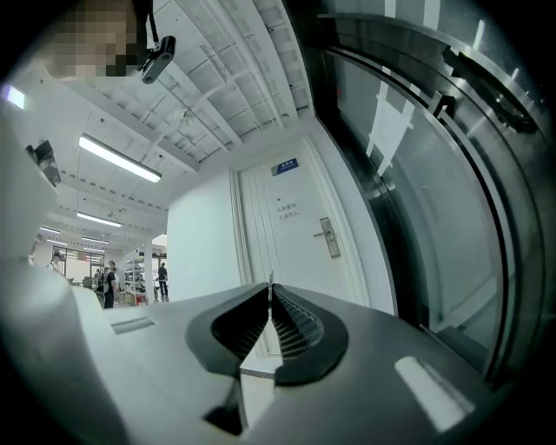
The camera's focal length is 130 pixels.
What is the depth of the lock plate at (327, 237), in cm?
101.8
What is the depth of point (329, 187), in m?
1.047
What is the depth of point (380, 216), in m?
0.797
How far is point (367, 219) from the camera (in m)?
0.897
